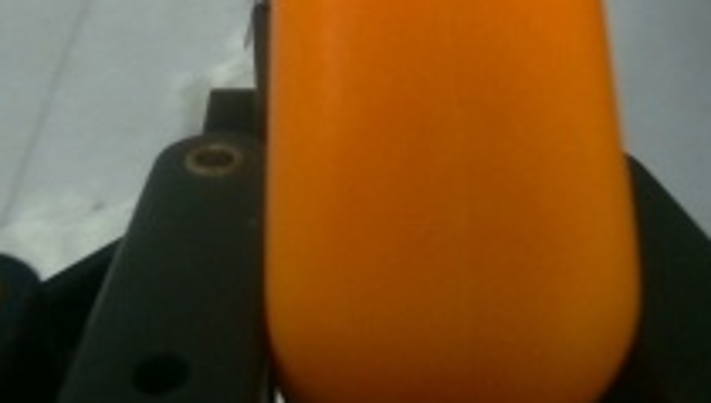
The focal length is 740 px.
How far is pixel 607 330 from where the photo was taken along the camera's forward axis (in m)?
0.060

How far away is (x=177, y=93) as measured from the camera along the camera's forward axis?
174 millimetres

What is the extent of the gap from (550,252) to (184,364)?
3.1 cm

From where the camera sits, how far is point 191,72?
17.5 cm

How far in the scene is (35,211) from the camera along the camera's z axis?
16.8cm

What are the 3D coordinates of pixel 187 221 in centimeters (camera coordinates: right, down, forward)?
(-1.8, 0.2, 7.7)

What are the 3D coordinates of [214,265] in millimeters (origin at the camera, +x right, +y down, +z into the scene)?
(-14, 6, 71)

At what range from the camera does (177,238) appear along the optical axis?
7.4 centimetres

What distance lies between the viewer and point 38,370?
6.6 cm

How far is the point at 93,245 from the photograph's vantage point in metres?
0.165

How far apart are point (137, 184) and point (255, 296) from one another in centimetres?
11.2

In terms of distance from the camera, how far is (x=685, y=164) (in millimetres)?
177

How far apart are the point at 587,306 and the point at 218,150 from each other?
48 mm

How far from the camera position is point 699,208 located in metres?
0.176

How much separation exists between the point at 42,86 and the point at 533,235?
149 millimetres

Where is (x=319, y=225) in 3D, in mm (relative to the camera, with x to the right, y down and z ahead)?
(-3, 2, 62)
